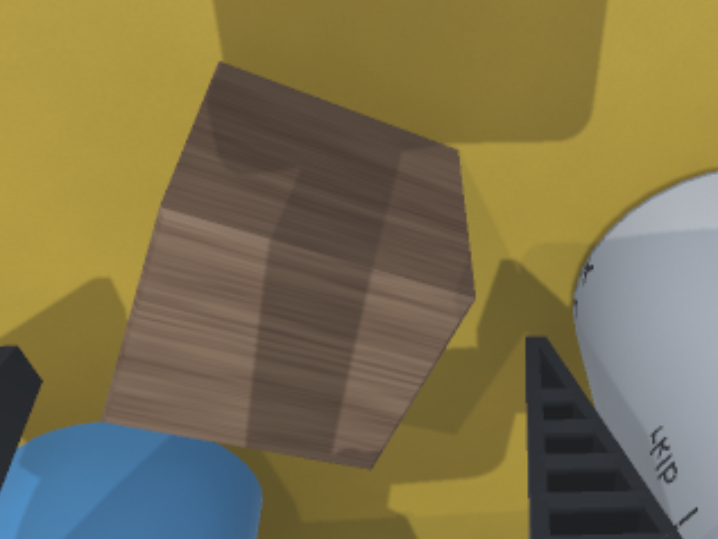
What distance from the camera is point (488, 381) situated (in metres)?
0.204

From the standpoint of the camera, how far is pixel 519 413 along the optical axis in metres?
0.212

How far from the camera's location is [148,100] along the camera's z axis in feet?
0.512

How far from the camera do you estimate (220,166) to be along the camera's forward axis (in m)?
0.125

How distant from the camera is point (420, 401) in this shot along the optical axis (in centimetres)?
21.0

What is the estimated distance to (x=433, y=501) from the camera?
240 millimetres

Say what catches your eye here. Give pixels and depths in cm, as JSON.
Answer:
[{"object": "block", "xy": [295, 277], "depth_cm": 11.9}]
